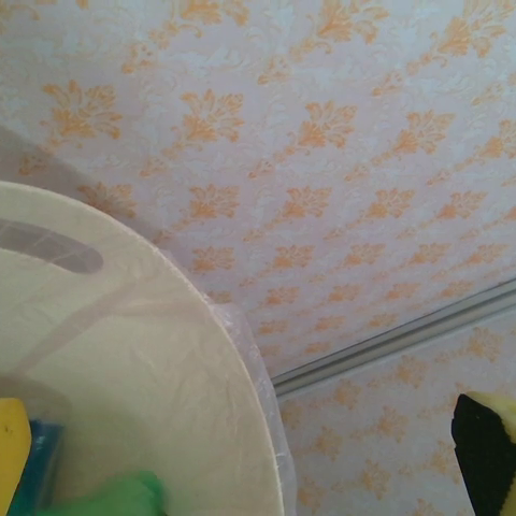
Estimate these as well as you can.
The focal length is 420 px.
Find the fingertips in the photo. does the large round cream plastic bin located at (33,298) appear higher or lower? higher
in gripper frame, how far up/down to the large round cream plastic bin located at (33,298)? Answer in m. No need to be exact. 0.07 metres down
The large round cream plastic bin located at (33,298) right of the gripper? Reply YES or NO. NO
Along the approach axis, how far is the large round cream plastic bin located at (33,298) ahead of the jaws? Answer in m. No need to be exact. 0.17 metres
